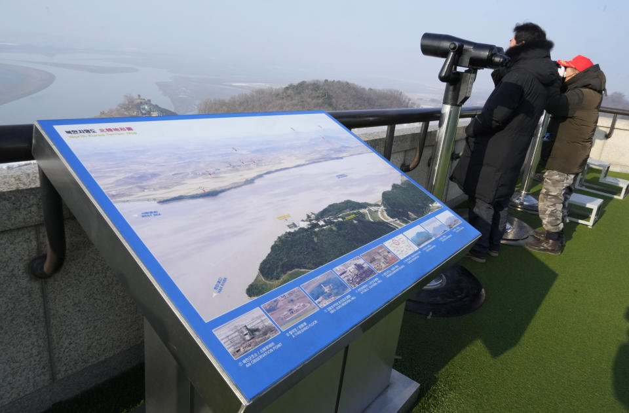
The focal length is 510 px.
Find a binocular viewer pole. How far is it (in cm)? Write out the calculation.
Pixel: (455, 94)
Opposite edges: (445, 316), (459, 39)
Apparent size = √((459 − 445)² + (316 − 39)²) = 277 px
True size ≈ 140.3 cm
Distance from the camera = focal length × true size / apparent size = 510 × 140.3 / 277 = 258.3 cm
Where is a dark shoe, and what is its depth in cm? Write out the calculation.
Pixel: (545, 245)
Opposite edges: (525, 244), (563, 248)
Apparent size = √((563 − 525)² + (248 − 244)²) = 38 px
True size ≈ 27.9 cm
Distance from the camera = focal length × true size / apparent size = 510 × 27.9 / 38 = 374.4 cm
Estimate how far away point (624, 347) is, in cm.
260.6
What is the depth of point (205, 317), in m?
1.12
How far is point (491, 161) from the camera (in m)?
3.11
